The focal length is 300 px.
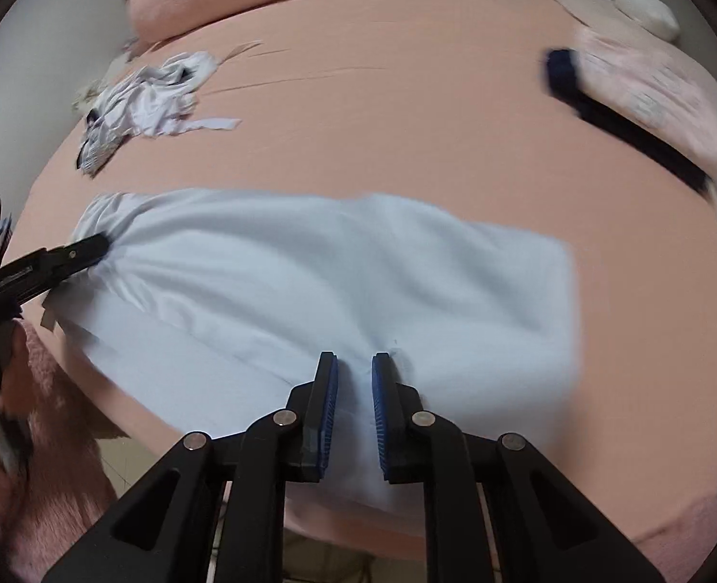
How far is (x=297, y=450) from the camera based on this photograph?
0.069m

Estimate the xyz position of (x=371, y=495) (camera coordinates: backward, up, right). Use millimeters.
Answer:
(-104, -86, 6)

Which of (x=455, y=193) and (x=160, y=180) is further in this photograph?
(x=160, y=180)

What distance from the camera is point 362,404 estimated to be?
0.118 meters

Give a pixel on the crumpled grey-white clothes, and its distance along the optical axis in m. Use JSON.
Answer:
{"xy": [149, 103], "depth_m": 0.292}

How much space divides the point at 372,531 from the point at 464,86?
1.025 feet

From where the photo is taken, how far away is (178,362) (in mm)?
142

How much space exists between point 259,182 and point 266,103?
11.9 cm

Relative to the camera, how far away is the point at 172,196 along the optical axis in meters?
0.193

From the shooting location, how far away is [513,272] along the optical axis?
12.9 centimetres

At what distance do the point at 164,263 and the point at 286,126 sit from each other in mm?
144

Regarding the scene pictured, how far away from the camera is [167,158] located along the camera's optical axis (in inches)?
9.45

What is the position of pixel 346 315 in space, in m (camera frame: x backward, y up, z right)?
(-0.136, -0.011, -0.006)

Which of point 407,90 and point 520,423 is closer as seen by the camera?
point 520,423

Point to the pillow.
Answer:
[220, 3]

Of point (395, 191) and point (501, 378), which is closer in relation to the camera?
point (501, 378)

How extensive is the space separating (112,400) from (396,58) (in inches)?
15.59

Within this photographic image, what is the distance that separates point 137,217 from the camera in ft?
0.640

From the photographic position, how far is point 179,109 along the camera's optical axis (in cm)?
27.8
